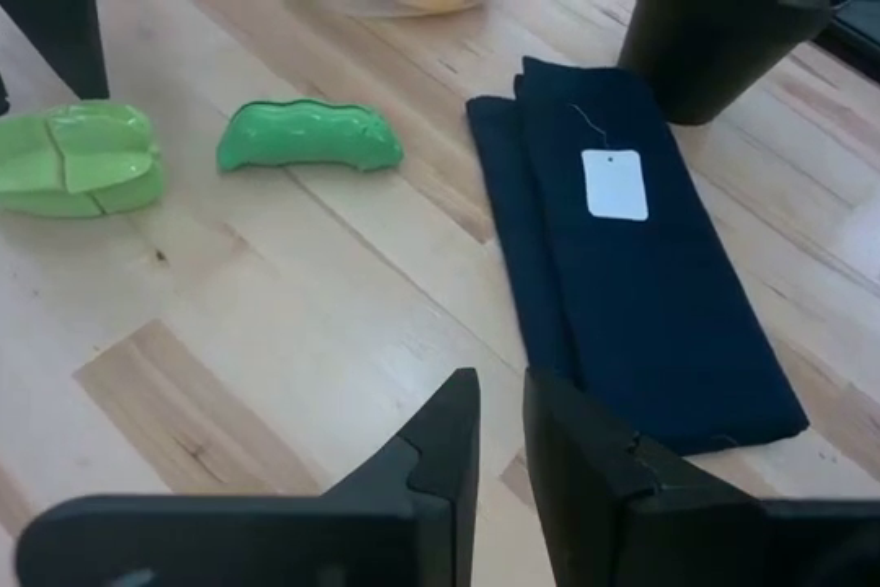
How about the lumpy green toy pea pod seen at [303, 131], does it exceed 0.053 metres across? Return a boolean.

false

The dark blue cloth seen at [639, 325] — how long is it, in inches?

Best guess, 9.0 inches.

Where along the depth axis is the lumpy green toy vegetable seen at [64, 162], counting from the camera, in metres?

Estimated at 0.216 metres.

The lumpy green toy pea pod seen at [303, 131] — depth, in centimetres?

Approximately 26.4 centimetres.

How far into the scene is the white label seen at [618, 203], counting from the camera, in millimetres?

304 millimetres from the camera.

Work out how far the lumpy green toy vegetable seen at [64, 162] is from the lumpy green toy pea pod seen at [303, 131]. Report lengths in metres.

roughly 0.102 metres

